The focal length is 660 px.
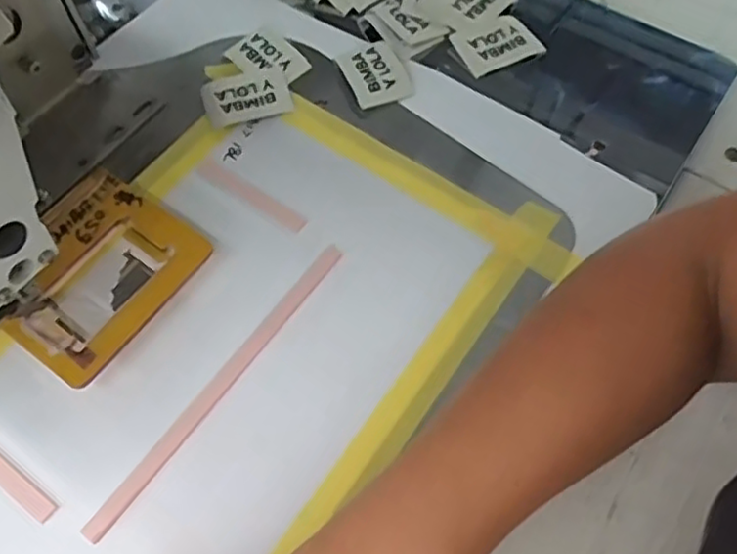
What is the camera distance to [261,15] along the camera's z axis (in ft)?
1.597

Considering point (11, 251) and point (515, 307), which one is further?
point (515, 307)

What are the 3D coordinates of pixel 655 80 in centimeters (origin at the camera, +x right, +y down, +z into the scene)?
(20.1, -13.7, 46.1)

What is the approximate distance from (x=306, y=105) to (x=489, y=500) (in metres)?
0.290

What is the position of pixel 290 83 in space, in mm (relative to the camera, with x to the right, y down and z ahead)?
(-54, -133, 455)

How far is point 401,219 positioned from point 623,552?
0.712 ft

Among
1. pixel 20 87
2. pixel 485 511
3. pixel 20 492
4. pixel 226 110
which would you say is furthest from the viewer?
pixel 226 110

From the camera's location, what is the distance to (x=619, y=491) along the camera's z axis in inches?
13.50

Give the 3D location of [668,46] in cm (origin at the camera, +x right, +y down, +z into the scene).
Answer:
(21.6, -16.6, 47.5)

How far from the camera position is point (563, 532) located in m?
0.336

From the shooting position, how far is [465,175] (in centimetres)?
42.0

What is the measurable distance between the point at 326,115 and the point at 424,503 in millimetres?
271

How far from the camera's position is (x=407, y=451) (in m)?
0.282

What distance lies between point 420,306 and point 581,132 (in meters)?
0.162

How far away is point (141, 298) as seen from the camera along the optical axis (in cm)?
36.7

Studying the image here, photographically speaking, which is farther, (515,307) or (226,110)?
(226,110)

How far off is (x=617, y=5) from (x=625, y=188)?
17.5 centimetres

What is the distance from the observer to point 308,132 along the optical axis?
43.9 cm

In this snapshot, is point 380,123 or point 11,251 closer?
point 11,251

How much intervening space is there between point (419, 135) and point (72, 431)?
27.2 centimetres

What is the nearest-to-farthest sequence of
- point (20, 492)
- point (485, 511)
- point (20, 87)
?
1. point (485, 511)
2. point (20, 492)
3. point (20, 87)

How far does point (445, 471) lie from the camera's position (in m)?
0.272

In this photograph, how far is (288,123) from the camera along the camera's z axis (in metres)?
0.442
